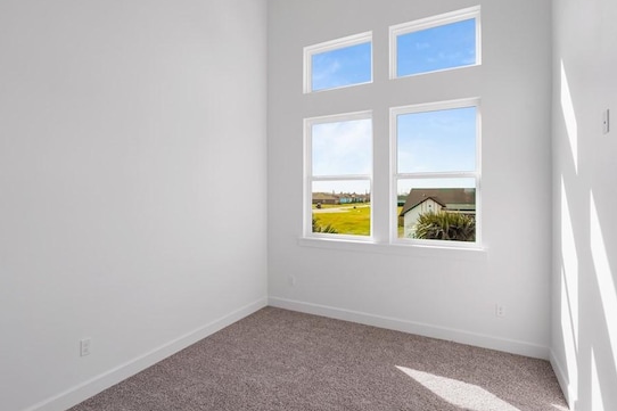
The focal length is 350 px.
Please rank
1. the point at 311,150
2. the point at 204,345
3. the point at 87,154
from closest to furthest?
the point at 87,154
the point at 204,345
the point at 311,150

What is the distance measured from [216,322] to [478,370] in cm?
220

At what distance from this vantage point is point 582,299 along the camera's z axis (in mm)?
1987

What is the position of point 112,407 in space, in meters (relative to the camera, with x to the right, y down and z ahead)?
(-1.20, 1.23, 2.11)

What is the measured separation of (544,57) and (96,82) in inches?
129

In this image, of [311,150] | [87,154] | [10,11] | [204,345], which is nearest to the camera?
[10,11]

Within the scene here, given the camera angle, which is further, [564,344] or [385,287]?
[385,287]

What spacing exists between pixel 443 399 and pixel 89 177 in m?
2.65

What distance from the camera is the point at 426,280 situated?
327 centimetres

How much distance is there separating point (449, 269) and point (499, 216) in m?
0.61

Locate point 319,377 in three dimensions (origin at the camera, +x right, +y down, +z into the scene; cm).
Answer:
(7, 121, 250)

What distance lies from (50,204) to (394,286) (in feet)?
9.33

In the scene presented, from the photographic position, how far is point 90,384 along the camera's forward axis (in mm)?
2209

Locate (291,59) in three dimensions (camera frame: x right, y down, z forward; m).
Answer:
(-0.19, -1.62, 3.85)

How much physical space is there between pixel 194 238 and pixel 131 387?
3.90 ft

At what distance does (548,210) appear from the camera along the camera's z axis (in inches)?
111

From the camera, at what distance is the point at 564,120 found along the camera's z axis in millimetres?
2385

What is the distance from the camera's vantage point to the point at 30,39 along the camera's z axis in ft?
6.09

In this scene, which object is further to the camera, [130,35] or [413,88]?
[413,88]

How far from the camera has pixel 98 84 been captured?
7.29ft

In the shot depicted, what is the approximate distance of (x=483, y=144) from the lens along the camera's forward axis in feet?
9.90

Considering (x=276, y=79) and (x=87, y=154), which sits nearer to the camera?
(x=87, y=154)

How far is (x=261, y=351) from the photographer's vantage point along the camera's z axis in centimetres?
289
